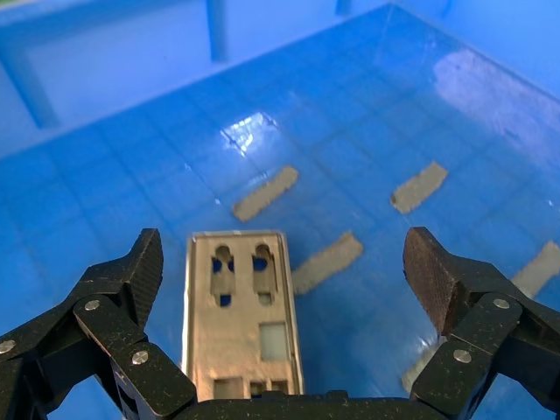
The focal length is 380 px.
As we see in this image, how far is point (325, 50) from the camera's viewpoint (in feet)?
0.985

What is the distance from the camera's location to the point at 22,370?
8.2 centimetres

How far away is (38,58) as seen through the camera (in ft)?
0.632

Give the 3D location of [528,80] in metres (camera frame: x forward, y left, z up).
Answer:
(0.298, -0.186, 0.098)

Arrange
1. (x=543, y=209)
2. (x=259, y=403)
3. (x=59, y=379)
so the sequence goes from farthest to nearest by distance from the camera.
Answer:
(x=543, y=209) → (x=59, y=379) → (x=259, y=403)

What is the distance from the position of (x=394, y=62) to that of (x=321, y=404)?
28.1 centimetres

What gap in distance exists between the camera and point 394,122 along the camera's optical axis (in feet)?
0.836

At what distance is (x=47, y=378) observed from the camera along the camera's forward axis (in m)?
0.093

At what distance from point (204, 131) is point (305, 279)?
116mm

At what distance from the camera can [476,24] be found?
12.30 inches

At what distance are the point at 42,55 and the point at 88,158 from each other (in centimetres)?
5.9

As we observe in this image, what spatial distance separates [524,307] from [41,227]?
0.684 ft

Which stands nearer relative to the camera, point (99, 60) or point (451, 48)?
point (99, 60)

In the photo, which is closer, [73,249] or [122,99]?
[73,249]

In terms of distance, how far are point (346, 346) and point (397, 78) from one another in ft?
0.667

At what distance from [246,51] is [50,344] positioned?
24.1cm

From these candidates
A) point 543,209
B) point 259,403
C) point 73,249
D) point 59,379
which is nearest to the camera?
point 259,403

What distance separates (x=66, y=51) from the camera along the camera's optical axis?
0.199m

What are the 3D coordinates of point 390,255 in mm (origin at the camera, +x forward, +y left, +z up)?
(195, -55, -23)

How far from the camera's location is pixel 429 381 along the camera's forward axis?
0.079 m

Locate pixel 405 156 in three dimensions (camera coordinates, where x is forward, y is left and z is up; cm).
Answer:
(23.7, -7.6, 3.3)

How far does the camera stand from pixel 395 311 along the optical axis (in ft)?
0.581

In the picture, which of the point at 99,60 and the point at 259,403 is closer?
the point at 259,403
